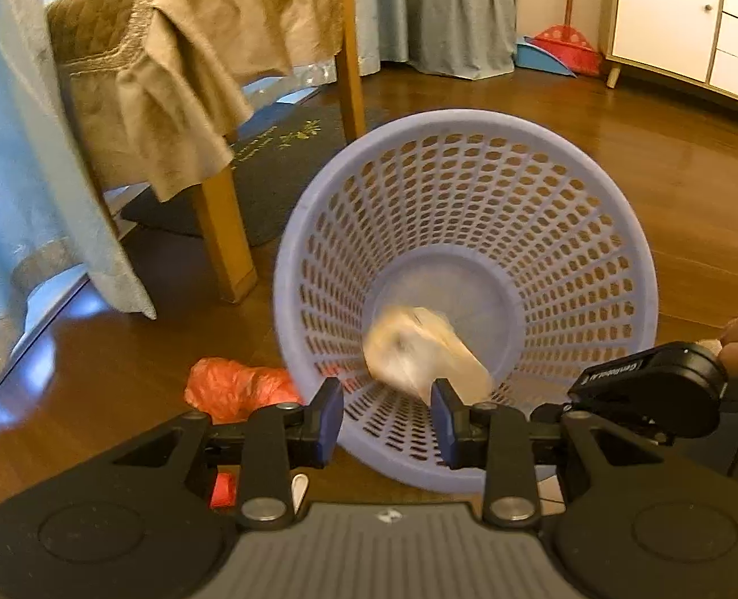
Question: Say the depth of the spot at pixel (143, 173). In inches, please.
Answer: About 15.2 in.

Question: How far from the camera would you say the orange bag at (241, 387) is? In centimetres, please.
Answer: About 37.4 cm.

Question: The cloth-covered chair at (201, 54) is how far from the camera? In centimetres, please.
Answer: About 27.5 cm.

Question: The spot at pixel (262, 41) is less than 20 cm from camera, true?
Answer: No.

